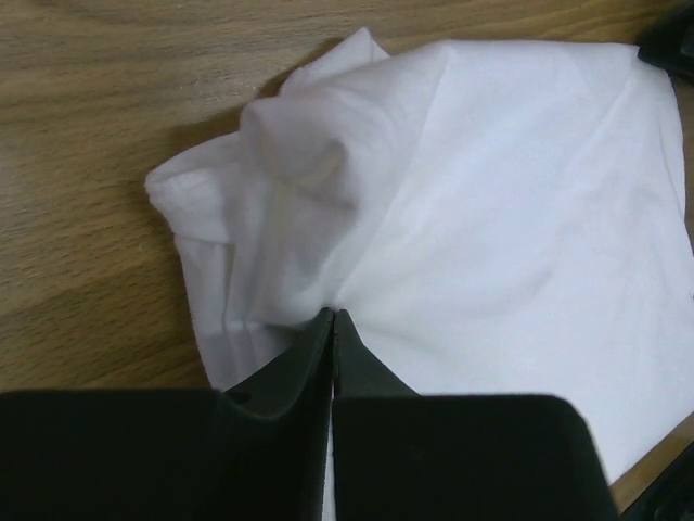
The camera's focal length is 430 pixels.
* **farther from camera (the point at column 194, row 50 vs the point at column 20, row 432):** point at column 194, row 50
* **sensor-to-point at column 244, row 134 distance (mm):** 121
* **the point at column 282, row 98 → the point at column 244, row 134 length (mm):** 15
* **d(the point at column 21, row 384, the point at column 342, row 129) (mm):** 111
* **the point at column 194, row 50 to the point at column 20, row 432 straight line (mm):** 110
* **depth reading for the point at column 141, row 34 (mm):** 107
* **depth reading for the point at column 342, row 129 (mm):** 121
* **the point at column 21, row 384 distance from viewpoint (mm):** 111
